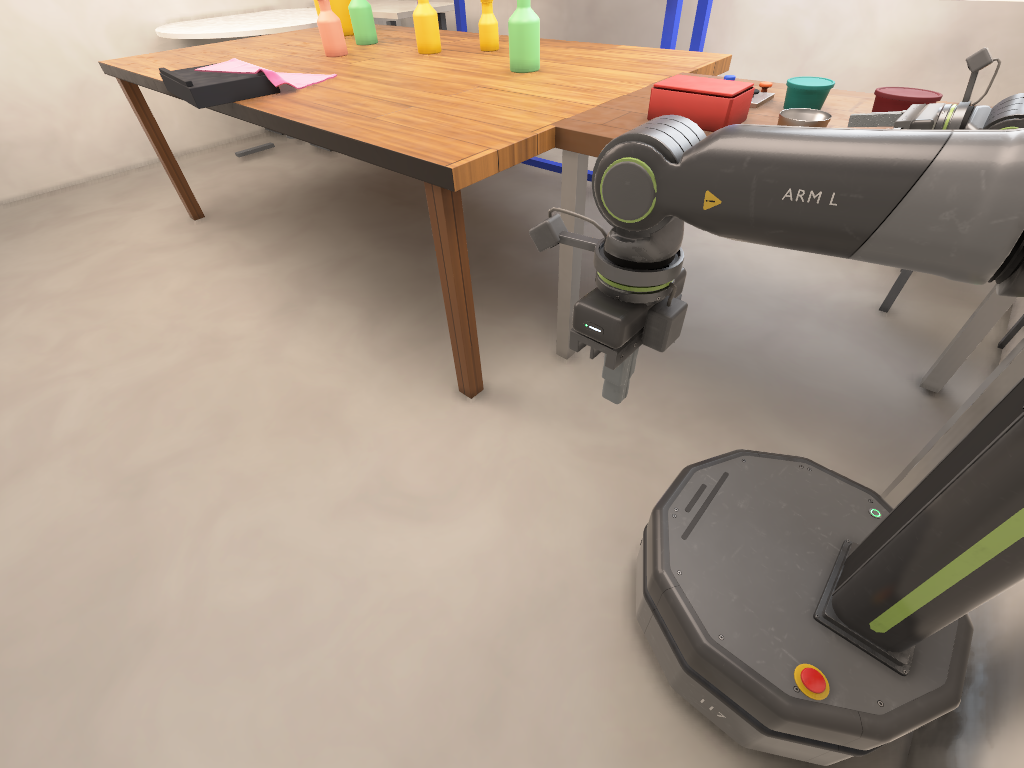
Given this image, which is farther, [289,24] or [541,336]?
[289,24]

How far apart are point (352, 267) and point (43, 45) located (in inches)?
102.91

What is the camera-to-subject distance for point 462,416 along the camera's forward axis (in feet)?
4.859

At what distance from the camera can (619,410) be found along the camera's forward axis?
4.829 feet

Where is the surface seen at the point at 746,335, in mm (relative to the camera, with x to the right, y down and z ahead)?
(862, -178, 1714)

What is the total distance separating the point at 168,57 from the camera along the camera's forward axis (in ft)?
7.186

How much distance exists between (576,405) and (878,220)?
49.84 inches

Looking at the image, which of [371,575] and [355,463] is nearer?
[371,575]

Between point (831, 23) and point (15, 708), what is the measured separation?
3960 millimetres

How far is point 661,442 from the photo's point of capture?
1.373 meters

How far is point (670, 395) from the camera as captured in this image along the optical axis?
1.510 m

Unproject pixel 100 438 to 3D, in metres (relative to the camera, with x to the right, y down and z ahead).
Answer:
(-1.303, 0.173, 1.477)

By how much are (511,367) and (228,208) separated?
2.247 meters

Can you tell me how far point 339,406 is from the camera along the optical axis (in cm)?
153.6

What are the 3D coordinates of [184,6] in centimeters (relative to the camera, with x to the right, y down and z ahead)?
(-223.8, -257.9, 318.7)

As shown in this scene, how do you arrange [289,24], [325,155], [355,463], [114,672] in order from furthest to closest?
[325,155]
[289,24]
[355,463]
[114,672]

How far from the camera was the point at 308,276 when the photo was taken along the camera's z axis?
7.063ft

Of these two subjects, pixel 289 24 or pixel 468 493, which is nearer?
pixel 468 493

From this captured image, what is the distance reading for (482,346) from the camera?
1.731m

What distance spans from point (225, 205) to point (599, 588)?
3.008 meters

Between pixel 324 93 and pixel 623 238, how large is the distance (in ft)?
5.251

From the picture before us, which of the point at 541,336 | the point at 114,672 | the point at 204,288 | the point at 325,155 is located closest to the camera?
the point at 114,672

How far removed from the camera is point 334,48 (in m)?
1.979
